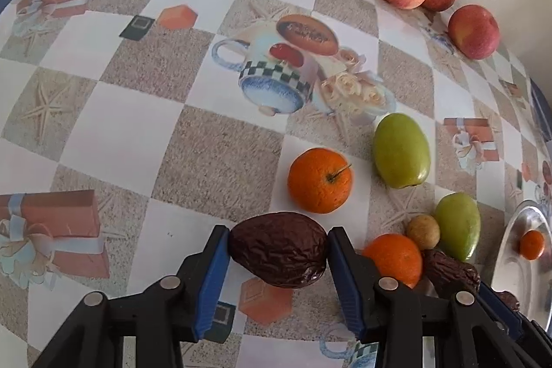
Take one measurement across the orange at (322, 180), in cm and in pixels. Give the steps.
True span ≈ 3.5 cm
Endpoints: (289, 170), (350, 190)
Span in pixels = √((350 - 289)² + (190 - 170)²) = 64 px
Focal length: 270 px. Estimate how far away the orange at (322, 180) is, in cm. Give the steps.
Distance from the camera = focal length × true span / span in pixels = 270 × 3.5 / 64 = 14.8 cm
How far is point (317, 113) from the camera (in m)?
0.181
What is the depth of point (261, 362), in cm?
12.1
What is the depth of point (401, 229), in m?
0.172
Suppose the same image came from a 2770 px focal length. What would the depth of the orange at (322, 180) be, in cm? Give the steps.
Distance from the camera = focal length × true span / span in pixels = 2770 × 3.5 / 64 = 151.5 cm
